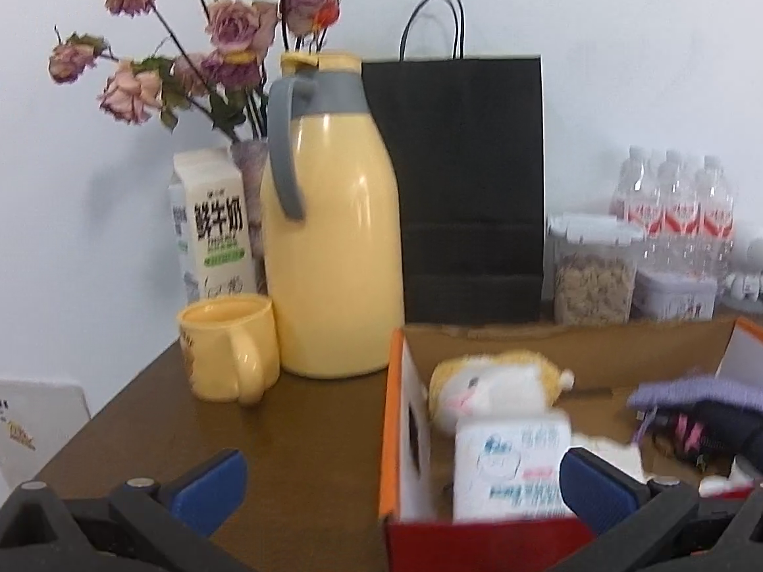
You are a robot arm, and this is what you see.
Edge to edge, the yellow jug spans 132 millimeters.
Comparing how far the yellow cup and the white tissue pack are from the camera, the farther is the yellow cup.
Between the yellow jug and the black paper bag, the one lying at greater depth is the black paper bag.
